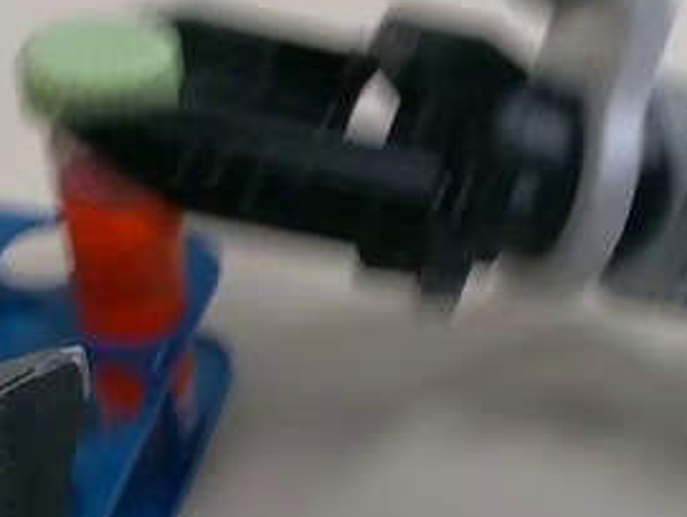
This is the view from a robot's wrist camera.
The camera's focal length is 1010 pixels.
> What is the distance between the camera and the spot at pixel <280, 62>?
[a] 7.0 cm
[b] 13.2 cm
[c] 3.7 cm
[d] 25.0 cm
d
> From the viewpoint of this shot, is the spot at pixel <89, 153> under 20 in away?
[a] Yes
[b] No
a
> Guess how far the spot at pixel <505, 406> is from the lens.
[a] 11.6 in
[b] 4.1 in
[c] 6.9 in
a
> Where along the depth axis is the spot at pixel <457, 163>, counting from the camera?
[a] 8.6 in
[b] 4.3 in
a
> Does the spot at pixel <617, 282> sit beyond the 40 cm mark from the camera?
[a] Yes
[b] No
b
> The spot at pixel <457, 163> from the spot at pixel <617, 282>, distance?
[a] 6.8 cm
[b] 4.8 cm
a
